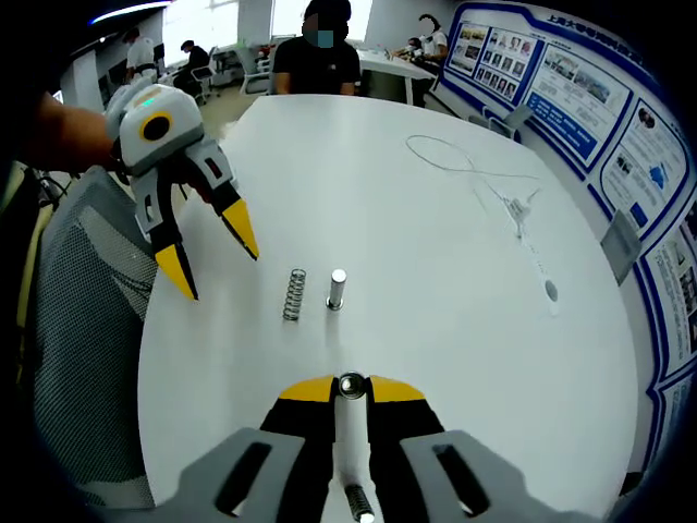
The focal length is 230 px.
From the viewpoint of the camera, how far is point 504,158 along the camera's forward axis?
53.3 cm

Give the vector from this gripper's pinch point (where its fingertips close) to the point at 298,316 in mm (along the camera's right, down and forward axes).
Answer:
(-57, -16, 92)

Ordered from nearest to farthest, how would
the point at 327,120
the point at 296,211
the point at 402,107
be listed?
the point at 296,211, the point at 327,120, the point at 402,107

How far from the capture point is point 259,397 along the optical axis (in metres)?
0.17

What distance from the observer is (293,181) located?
0.32 m

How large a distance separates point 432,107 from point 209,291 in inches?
163.00

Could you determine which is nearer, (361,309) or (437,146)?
(361,309)

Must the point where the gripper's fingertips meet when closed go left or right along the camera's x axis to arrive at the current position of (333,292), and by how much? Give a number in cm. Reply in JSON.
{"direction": "left", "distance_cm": 2.0}

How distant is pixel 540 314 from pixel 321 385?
346 millimetres

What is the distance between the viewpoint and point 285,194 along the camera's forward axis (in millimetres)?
303

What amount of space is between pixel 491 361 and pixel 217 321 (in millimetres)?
304

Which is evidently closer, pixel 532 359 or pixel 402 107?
pixel 532 359

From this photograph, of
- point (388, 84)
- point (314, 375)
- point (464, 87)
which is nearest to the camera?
point (314, 375)

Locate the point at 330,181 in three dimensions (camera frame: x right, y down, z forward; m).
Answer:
(-0.034, -0.134, 0.330)

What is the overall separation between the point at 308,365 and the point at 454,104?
13.224 ft

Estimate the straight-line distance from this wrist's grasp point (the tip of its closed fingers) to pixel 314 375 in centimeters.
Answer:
8.4

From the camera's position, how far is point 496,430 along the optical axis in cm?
17.2

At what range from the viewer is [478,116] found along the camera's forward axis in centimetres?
226.1

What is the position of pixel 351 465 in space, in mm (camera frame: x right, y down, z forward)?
(-1, 175, 150)

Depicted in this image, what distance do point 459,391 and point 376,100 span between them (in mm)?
772

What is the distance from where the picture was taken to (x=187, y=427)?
138 mm

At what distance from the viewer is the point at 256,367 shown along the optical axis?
0.610ft

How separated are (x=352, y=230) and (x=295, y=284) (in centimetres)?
10.3

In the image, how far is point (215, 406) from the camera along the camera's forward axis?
6.20 inches

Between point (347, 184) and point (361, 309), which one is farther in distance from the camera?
point (347, 184)

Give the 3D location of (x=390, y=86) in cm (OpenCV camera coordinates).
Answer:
(40.7, -197.8, 188.3)

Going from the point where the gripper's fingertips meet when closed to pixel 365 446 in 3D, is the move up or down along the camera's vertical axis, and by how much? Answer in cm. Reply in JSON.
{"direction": "down", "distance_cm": 9.6}
